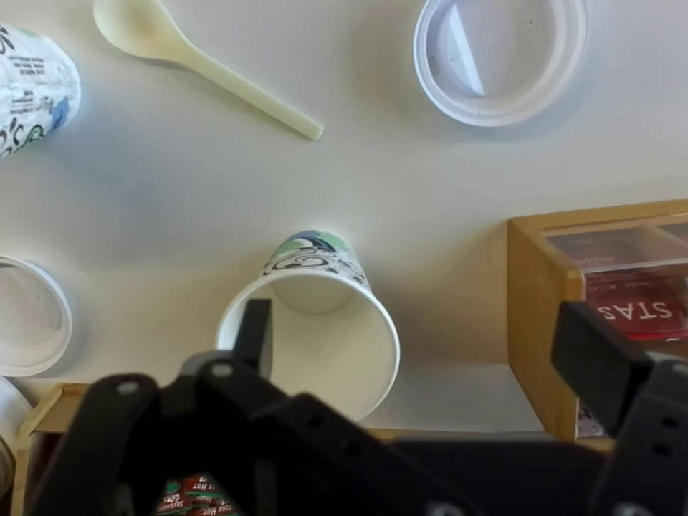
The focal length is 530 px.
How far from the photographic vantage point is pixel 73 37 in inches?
11.95

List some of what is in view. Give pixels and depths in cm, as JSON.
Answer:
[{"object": "tea box", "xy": [540, 323], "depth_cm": 31.0}, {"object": "lid", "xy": [4, 316], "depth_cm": 36.5}]

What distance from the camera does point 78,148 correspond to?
0.327 m

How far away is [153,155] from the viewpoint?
0.330 metres

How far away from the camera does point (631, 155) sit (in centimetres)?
33.9

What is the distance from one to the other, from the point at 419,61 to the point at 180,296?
0.221m

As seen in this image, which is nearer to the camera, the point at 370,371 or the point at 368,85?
the point at 370,371

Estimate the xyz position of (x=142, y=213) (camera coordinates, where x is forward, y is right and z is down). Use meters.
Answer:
(0.344, -0.135, -0.030)

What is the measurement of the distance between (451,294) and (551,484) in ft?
0.941

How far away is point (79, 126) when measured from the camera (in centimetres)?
32.2

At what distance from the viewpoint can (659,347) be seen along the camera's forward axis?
0.295 m

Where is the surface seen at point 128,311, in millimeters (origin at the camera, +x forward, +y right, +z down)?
(370, -155, 38)

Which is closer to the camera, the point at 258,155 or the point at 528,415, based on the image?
the point at 258,155

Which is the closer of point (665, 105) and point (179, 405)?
point (179, 405)

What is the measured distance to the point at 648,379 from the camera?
0.117 meters

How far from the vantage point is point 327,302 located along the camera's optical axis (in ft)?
1.215

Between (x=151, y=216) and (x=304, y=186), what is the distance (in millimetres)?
104

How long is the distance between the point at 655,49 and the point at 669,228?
0.105 meters
